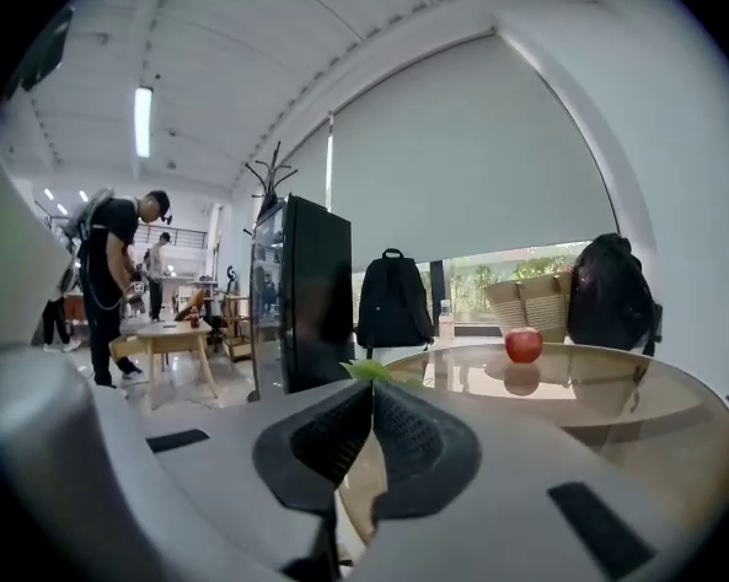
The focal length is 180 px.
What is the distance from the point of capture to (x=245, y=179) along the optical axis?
8.944ft

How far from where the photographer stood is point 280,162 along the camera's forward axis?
88.98 inches

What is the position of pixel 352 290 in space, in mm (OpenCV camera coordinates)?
(-68, -3, 1031)

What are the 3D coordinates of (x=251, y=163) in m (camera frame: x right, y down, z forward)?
(-1.874, -2.064, 2.434)

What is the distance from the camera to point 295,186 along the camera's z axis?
6.331ft

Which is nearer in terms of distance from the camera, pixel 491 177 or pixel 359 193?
pixel 491 177

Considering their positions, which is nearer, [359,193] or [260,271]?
[260,271]

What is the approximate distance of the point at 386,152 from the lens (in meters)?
1.159

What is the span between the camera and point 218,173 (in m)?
2.528

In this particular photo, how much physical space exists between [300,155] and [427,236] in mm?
2033

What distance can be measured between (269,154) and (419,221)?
2588 millimetres

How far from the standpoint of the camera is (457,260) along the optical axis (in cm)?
91.7

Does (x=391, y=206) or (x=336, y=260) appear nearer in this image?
(x=336, y=260)

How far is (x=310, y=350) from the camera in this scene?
2.549 feet

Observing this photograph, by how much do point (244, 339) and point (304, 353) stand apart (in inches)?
72.56

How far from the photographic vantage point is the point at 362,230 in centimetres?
128.1

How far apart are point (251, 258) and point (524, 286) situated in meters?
1.310
